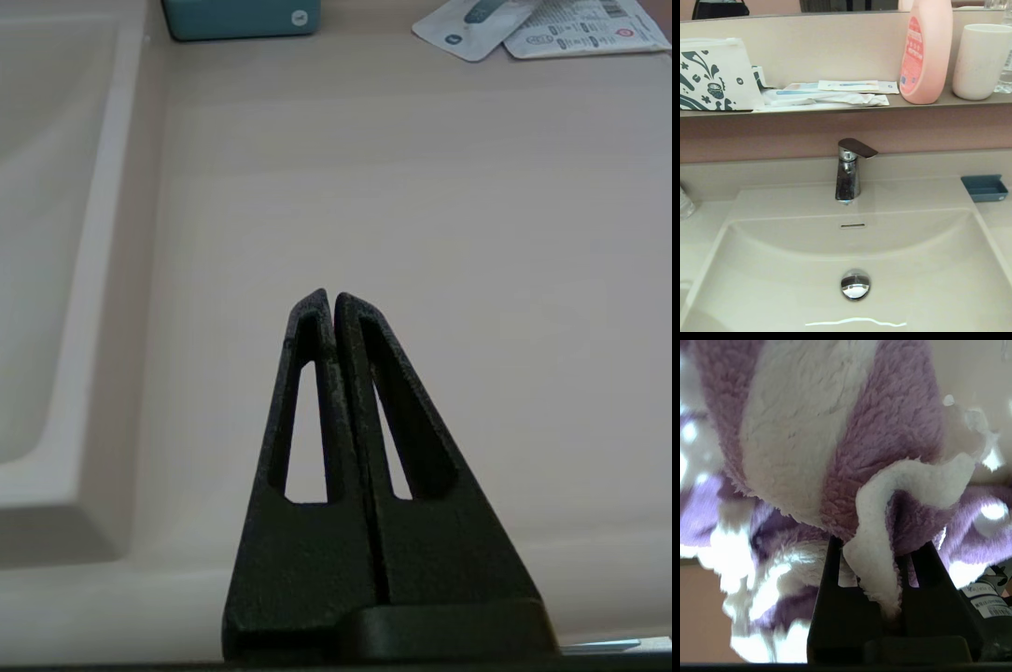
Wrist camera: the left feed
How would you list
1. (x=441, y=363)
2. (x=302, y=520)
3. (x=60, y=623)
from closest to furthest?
(x=302, y=520) → (x=60, y=623) → (x=441, y=363)

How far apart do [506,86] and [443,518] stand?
1.383 feet

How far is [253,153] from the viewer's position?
38.5 centimetres

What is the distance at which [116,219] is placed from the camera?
0.279 meters

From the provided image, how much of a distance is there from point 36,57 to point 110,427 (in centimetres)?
28.5

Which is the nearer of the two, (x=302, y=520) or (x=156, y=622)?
(x=302, y=520)

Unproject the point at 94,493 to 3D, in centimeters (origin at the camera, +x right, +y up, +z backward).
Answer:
(-8.9, -5.8, -21.2)

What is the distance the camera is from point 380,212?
0.357 m

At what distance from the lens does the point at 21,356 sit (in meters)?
0.319

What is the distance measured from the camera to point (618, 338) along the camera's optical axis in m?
0.311

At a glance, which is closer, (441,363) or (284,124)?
(441,363)

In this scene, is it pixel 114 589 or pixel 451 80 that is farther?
pixel 451 80

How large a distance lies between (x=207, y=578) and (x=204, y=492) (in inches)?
1.46

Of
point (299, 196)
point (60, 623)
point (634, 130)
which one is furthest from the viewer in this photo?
point (634, 130)

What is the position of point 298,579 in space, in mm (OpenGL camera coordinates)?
(-5, -29, -70)

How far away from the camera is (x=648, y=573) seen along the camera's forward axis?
0.245 metres

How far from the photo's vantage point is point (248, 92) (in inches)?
16.69

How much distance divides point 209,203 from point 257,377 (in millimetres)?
128

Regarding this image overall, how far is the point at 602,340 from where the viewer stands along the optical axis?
310 millimetres

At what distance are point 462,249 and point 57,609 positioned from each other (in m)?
0.266

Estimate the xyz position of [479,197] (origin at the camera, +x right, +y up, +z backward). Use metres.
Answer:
(0.086, 0.084, -0.367)

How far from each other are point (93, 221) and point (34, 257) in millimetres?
118

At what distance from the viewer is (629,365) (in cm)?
30.2
